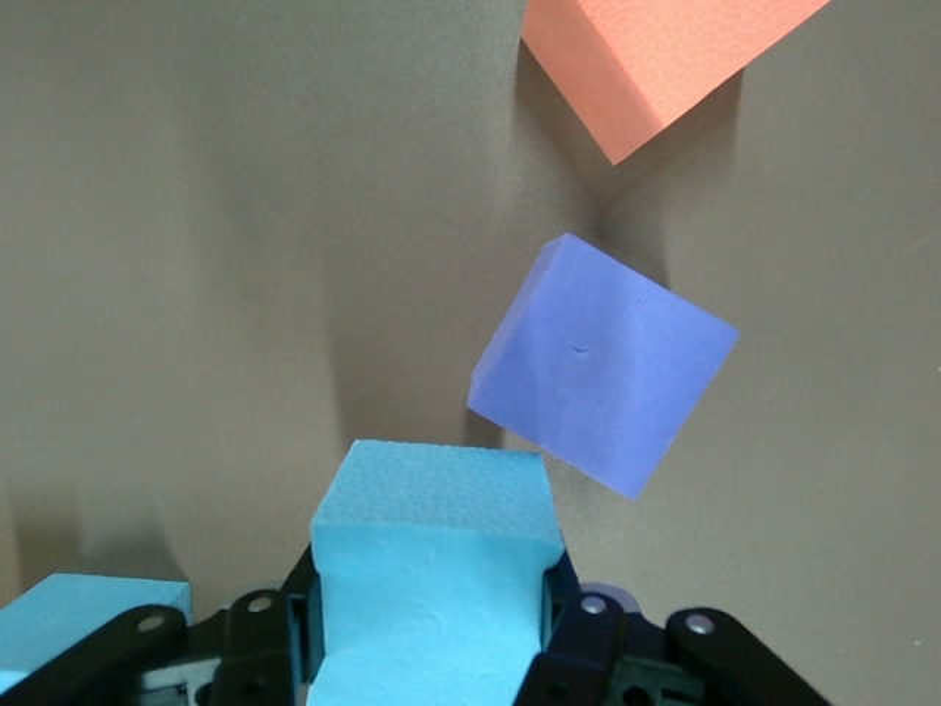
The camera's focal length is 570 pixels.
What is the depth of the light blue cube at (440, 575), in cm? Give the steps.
Actual span ≈ 5.2 cm
Edge pixels: (317, 573), (542, 577)
Span in pixels = √((542 - 317)² + (577 - 573)²) = 225 px
Depth = focal length · actual span / span in pixels = 570 · 5.2 / 225 = 13.2 cm
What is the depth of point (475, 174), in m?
0.219
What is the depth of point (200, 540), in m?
0.245
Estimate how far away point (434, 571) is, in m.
0.131
